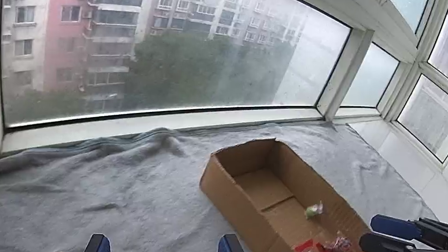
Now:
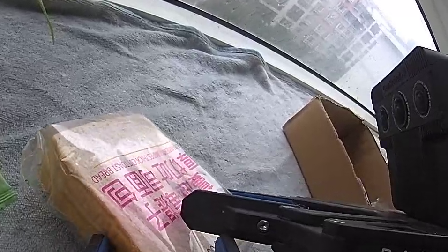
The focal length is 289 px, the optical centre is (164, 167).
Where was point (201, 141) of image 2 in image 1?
[127, 235]
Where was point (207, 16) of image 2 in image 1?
[115, 117]
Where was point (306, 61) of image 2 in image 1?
[215, 104]
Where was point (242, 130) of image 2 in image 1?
[160, 209]
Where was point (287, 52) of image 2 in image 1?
[193, 107]
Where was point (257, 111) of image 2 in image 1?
[172, 183]
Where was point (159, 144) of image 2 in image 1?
out of view
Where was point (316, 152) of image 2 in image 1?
[226, 199]
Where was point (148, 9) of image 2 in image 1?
[63, 138]
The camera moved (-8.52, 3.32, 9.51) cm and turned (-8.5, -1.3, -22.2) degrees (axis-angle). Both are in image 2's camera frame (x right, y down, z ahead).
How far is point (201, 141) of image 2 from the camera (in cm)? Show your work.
Match in image 1: (127, 235)
Lens distortion: small
Corrected for the turn = (127, 235) rotated by (8.5, 1.3, 22.2) degrees = (120, 175)
Disparity in x = 120 − 201 = -81 px
Pixels from centre = 120 − 164 = -44 px
Depth = (focal length × move right − pixels from centre × move ahead) ÷ disparity = (289 × (-8.52) − (-44) × 9.51) ÷ (-81) = (-2462.28 − (-418.44)) ÷ (-81) = -2043.84 ÷ (-81) = 25.2 cm
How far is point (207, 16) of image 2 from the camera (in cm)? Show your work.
Match in image 1: (115, 117)
Lens distortion: too large to triangulate
Estimated depth ≈ 35.4 cm
